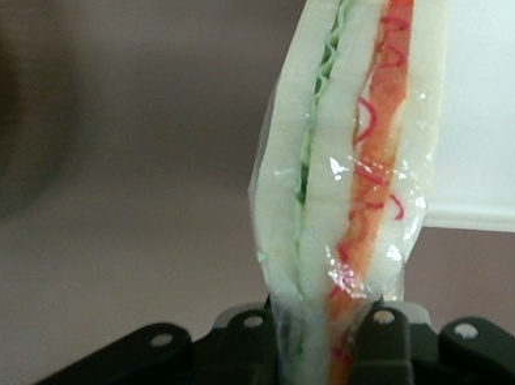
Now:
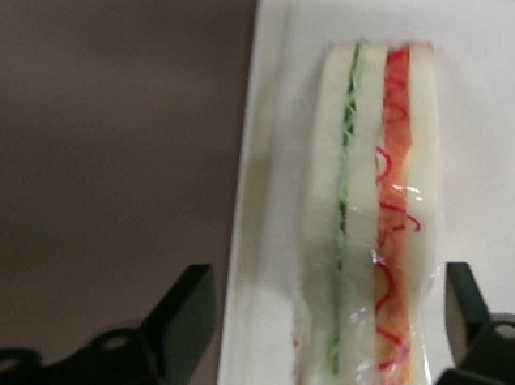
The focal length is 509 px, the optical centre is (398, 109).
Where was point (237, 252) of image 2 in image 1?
hidden
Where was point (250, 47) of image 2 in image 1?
out of view
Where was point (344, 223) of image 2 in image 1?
moved
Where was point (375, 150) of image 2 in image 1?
moved
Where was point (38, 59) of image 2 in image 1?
out of view
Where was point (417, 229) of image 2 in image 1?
moved
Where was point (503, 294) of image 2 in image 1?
out of view
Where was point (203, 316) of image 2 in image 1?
on the gripper
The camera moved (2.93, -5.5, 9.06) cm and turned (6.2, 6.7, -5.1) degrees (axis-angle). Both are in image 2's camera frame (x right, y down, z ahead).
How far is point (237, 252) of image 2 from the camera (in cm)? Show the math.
In image 1: hidden, so can't triangulate
Estimated depth ≈ 26.0 cm
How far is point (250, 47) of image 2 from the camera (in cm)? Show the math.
In image 1: out of view, so can't triangulate
Estimated depth ≈ 23.9 cm
